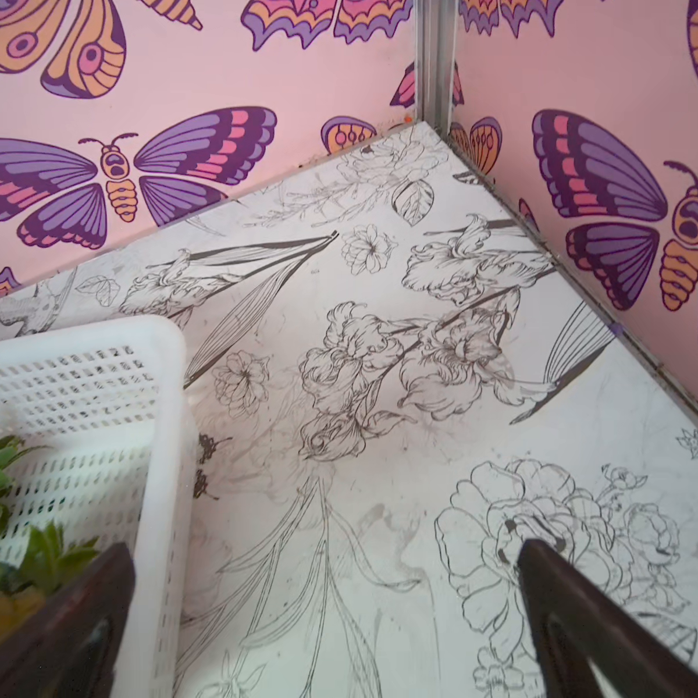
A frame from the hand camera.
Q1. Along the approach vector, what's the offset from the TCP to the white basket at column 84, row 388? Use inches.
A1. 8

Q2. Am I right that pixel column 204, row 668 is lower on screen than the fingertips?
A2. yes

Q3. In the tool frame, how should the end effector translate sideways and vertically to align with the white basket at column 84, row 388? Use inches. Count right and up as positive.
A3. [-7, -3]

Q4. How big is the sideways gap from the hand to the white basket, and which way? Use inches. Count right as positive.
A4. -7

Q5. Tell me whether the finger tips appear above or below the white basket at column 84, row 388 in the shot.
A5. below

